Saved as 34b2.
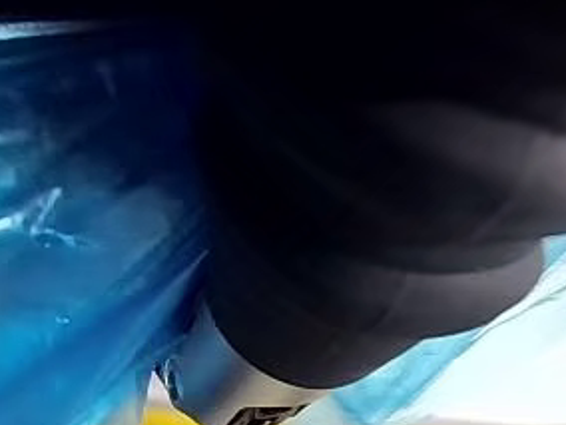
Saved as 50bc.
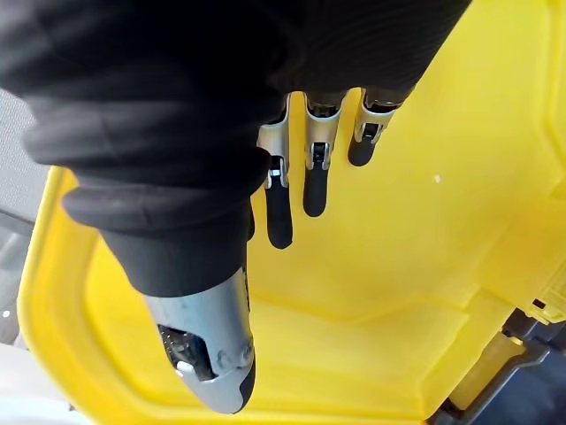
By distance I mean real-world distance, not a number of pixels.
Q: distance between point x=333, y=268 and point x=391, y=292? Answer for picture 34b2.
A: about 1.0 cm
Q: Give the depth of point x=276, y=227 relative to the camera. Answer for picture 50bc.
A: about 14.8 cm
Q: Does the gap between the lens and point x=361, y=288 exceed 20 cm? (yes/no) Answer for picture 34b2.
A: no
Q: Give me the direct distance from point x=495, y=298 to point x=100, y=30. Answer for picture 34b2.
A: about 7.4 cm
